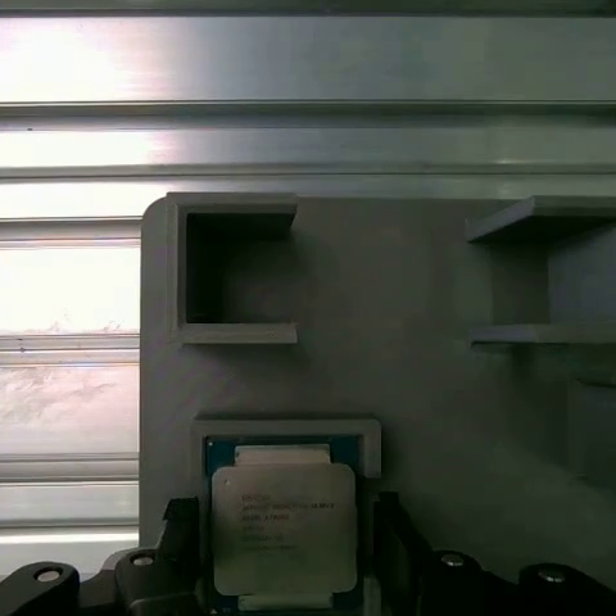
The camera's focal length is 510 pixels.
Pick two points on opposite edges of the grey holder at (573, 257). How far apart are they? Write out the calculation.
True size ≈ 3.8 cm
Opposite edges: (562, 196), (565, 341)
Size in the image = √((565 - 562)² + (341 - 196)²) = 145 px
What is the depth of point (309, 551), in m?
0.147
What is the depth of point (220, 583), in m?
0.146
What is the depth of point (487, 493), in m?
0.167
